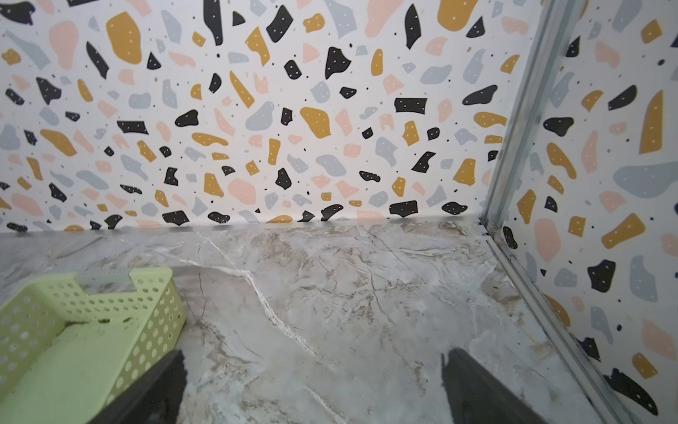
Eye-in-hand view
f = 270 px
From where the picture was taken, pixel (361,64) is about 42.2 cm away.
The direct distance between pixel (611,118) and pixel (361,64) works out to 31.5 cm.
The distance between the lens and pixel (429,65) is 42.7 cm.
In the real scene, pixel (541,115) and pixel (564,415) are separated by 37.3 cm, point to point.
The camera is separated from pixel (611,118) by 34.1 cm.
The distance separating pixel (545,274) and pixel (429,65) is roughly 35.4 cm.
